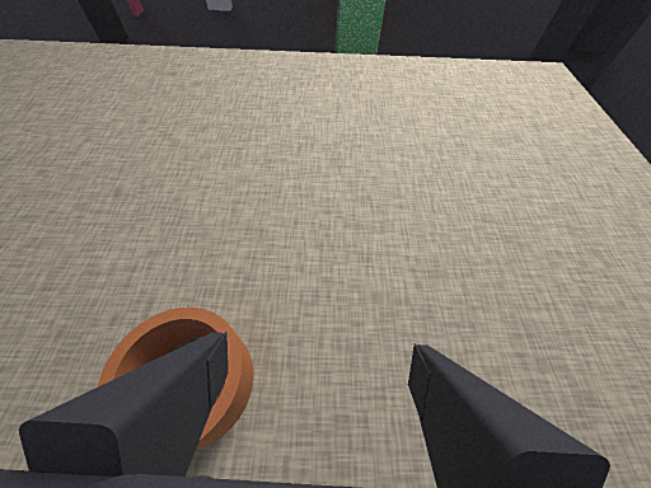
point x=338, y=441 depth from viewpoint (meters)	0.221
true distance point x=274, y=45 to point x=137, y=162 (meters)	1.997
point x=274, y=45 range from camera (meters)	1.946
